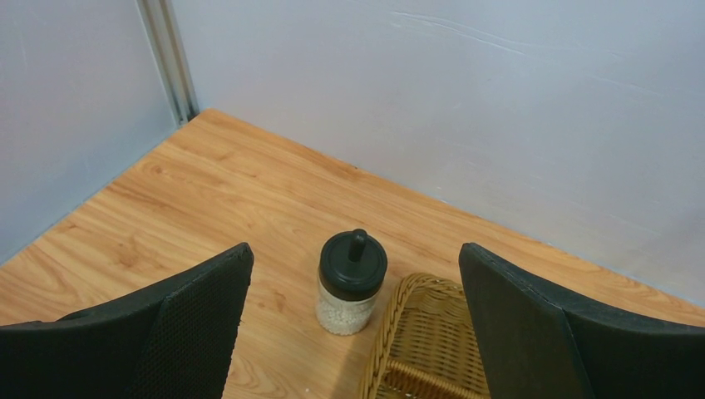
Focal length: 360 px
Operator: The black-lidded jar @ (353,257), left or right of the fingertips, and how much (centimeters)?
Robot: 0.5 centimeters to the left
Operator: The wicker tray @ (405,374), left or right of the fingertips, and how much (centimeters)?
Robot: 4.2 centimeters to the right
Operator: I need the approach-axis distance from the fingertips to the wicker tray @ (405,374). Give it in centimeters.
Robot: ~0.6 centimeters
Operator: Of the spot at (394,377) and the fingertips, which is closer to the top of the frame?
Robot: the fingertips
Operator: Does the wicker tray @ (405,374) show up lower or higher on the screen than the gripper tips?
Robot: lower
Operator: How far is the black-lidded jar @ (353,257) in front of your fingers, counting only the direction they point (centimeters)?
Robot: ~8.4 centimeters
